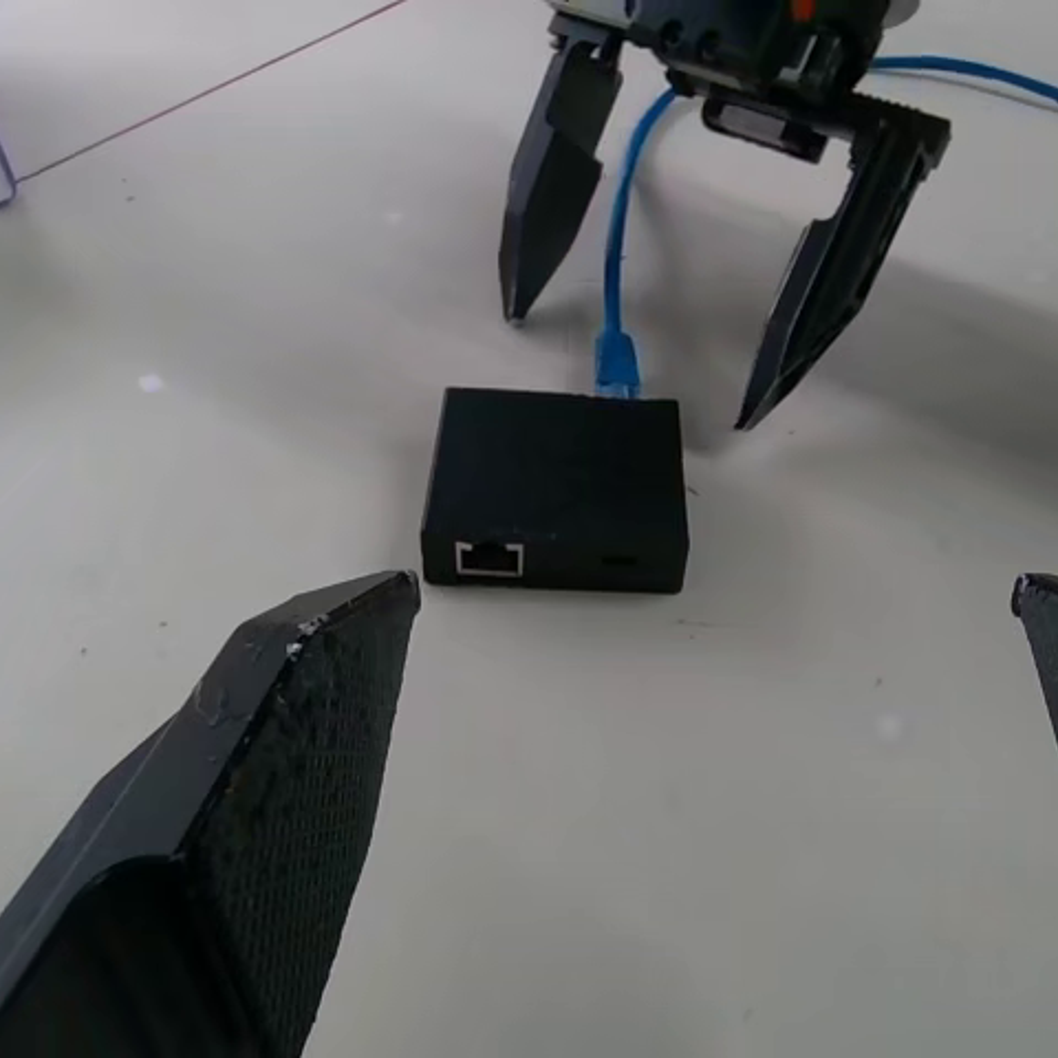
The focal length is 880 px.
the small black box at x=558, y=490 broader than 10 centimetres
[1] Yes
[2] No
[2] No
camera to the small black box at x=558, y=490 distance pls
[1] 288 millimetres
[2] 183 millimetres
[2] 183 millimetres
